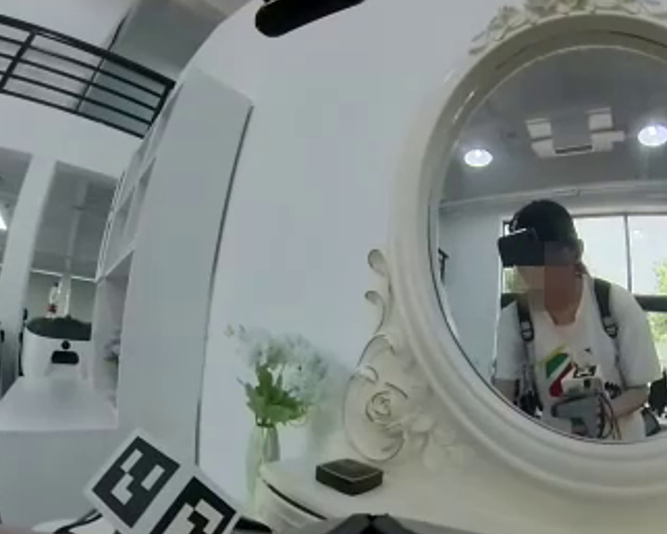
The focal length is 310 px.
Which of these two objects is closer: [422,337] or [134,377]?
[422,337]

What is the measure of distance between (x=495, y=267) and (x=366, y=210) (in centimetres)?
24.2

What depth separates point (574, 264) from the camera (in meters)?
0.312

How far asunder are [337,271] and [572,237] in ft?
1.193

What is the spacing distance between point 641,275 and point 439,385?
0.269m

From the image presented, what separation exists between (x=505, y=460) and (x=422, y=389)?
0.138 meters

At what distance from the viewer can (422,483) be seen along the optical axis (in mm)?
321

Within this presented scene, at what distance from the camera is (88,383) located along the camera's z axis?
1.293 m

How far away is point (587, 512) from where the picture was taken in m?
0.187

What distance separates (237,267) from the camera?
867 mm

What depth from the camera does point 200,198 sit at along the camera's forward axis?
3.294 feet

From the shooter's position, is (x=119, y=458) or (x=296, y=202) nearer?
(x=119, y=458)

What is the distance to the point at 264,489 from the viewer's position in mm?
323

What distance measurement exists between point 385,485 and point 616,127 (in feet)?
1.835

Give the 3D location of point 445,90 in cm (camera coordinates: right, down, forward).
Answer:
(16.3, -28.4, 47.2)

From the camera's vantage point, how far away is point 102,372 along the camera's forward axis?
3.884ft

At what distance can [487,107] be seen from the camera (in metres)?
0.461

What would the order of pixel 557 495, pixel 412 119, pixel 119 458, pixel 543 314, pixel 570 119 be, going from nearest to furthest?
pixel 119 458
pixel 557 495
pixel 543 314
pixel 570 119
pixel 412 119

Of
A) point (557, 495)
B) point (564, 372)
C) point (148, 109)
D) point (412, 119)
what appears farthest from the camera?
point (148, 109)

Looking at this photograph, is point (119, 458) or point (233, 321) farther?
point (233, 321)

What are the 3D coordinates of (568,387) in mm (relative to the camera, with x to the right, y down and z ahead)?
(255, 116, 265)

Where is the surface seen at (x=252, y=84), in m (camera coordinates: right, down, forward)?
(-0.327, -0.743, 1.261)

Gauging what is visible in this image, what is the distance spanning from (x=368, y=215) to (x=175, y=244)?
65.5cm
